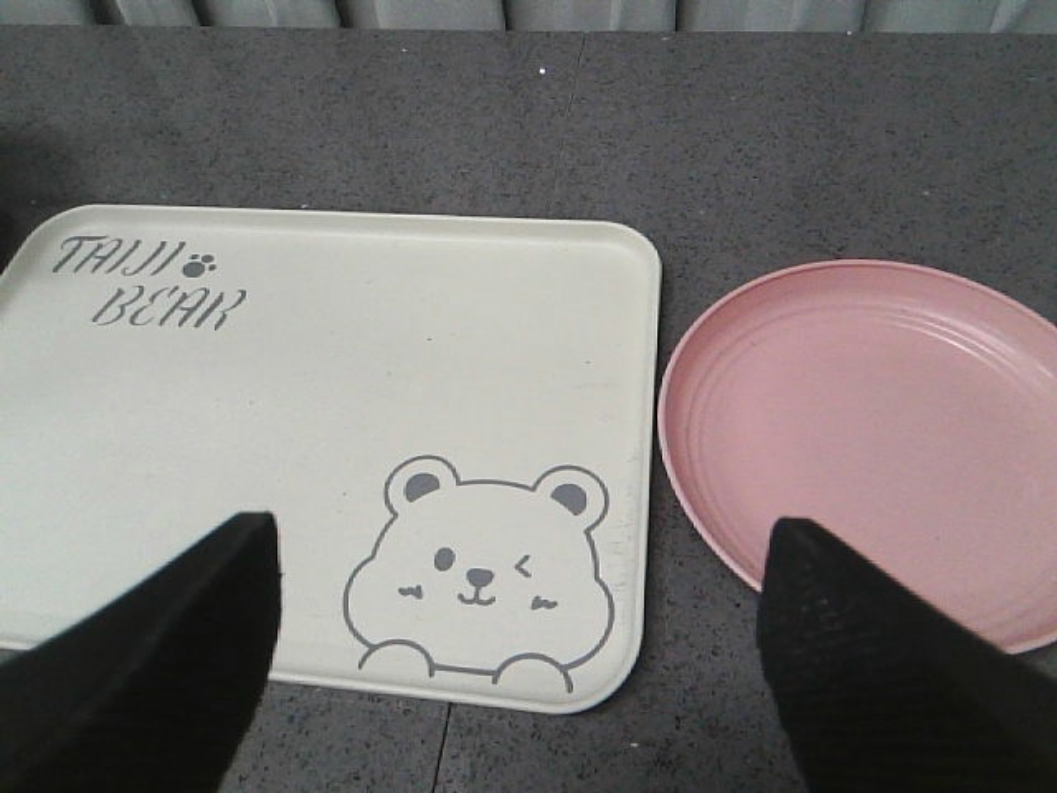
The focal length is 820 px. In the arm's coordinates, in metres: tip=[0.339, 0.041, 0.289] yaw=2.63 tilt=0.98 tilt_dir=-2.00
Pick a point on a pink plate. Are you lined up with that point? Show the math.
Pink plate: at (864, 397)
Going straight down, the gripper lands: below the image
Offset right in the image ≈ 0.140 m
Offset up in the image ≈ 0.174 m
Image right, in the arm's axes = (cos(yaw), sin(yaw)) = (cos(2.63), sin(2.63)) = (-0.872, 0.490)
Image up, in the arm's axes = (-sin(yaw), cos(yaw)) = (-0.490, -0.872)
Move = offset right * image right + offset up * image up = 0.140 * (-0.872, 0.490) + 0.174 * (-0.490, -0.872) = (-0.207, -0.083) m
Target = tip + move = (0.339, 0.041) + (-0.207, -0.083) = (0.132, -0.042) m
Distance to move = sqrt((-0.207)^2 + (-0.083)^2) = 0.223 m
Lined up (within 0.02 m)? 0.223 >= 0.02, so no
